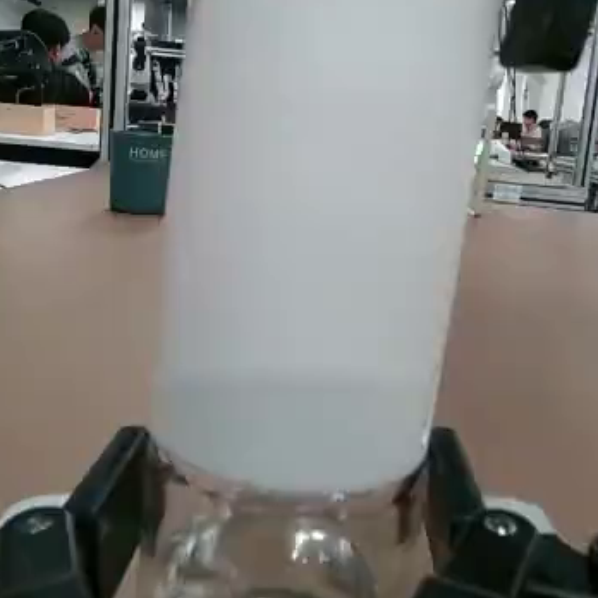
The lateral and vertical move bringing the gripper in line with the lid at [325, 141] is nine millimetres right and seventy-two millimetres up.
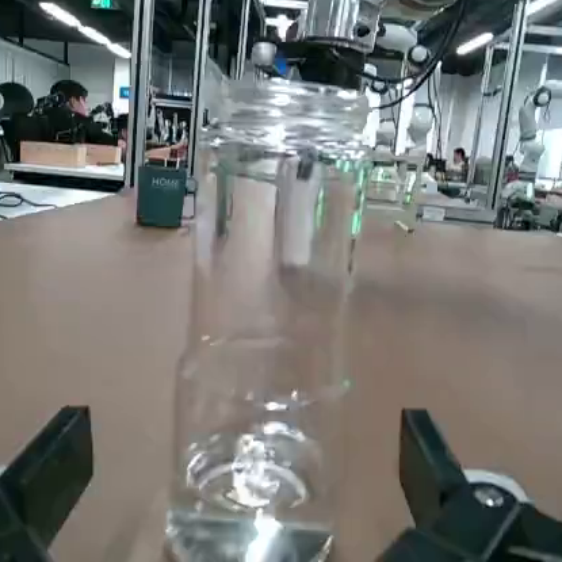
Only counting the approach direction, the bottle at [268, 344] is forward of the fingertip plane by fifteen millimetres.
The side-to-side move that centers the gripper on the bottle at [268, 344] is five millimetres right.
